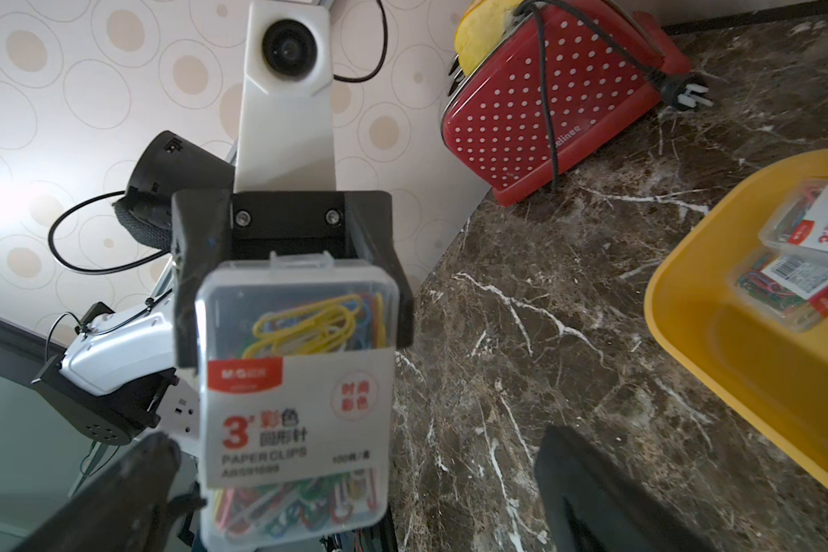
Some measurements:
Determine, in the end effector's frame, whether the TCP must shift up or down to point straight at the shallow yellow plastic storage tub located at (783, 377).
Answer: down
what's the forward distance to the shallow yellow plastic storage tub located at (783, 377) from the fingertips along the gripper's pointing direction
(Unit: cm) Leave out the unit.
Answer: 13.4
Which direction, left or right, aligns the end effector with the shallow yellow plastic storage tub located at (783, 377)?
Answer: right
